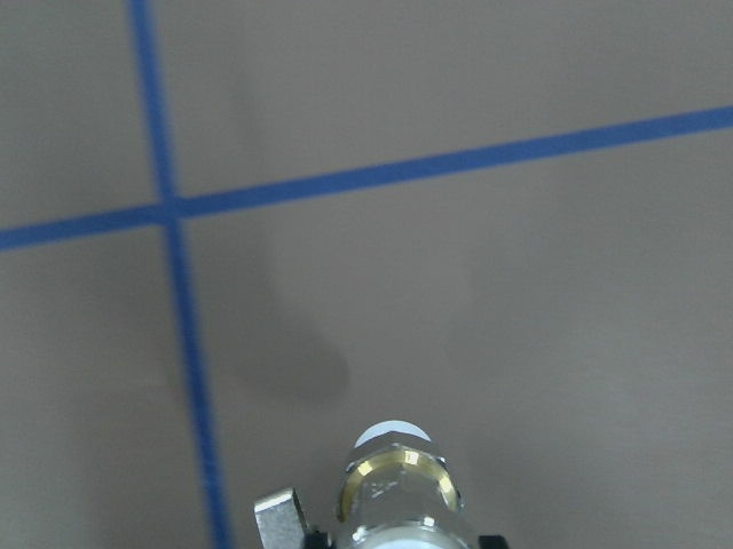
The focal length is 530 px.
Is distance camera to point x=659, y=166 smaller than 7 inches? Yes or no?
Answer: No.
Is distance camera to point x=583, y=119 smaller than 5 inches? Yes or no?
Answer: No.
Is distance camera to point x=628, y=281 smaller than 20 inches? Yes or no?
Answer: Yes.
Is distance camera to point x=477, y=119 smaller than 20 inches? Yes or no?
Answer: Yes.
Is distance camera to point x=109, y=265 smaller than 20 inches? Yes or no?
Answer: Yes.
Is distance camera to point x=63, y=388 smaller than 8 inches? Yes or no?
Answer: No.
